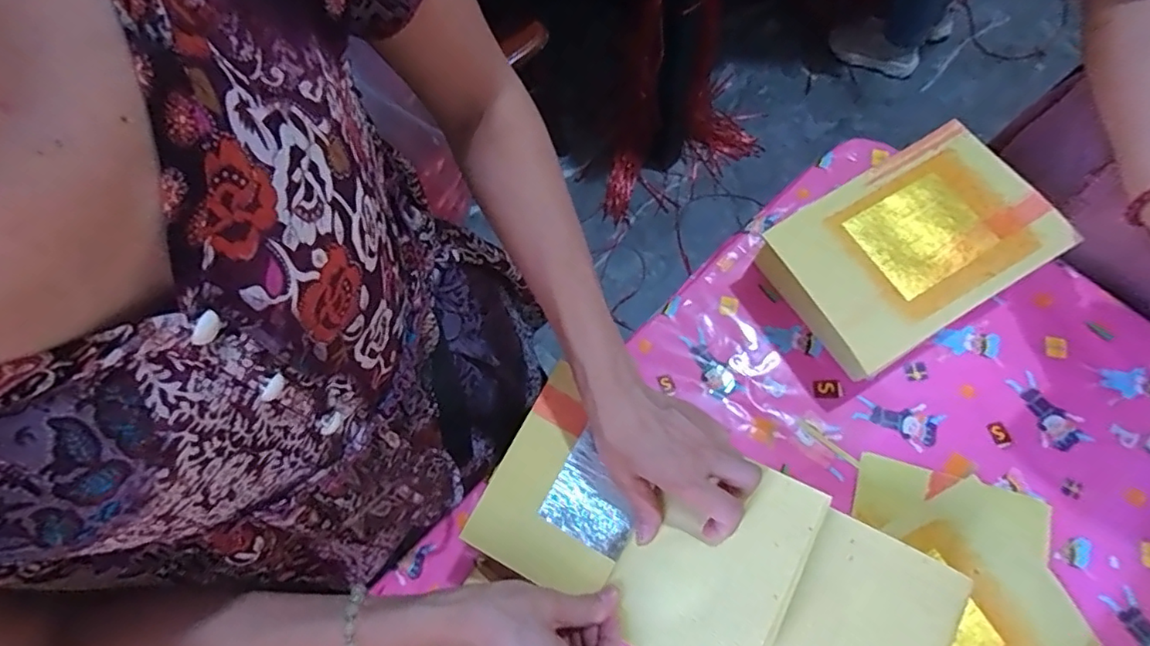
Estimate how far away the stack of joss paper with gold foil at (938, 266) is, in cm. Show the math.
Endpoints: (800, 319), (1022, 178)
Actual size ≈ 25.5 cm
Apparent size = √((1022 - 800)² + (319 - 178)²) = 263 px
Focal length ≈ 580 px
Depth = focal length · actual size / apparent size = 580 · 25.5 / 263 = 56.2 cm
